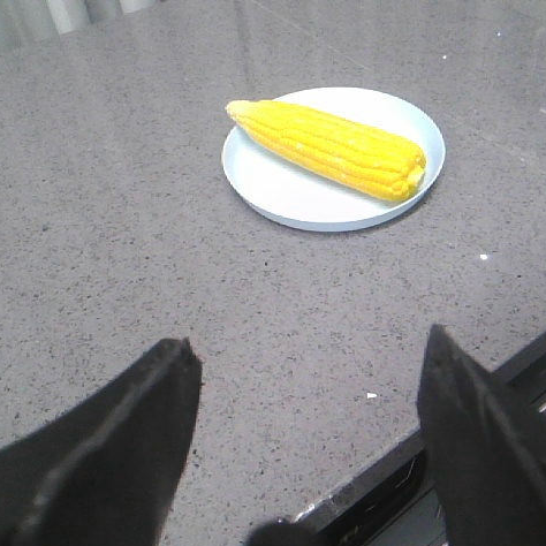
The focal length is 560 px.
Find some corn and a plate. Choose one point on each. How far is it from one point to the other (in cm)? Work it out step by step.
Corn: at (361, 156), depth ≈ 42.2 cm
Plate: at (297, 198), depth ≈ 45.0 cm
Difference across the image ≈ 5.6 cm
Depth difference = 45.0 − 42.2 = 2.8 cm
Straight-line distance = √(difference across the image² + depth difference²) = √(5.6² + 2.8²) = 6.3 cm
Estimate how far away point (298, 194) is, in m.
0.453
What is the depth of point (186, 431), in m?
0.108
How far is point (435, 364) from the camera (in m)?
0.112
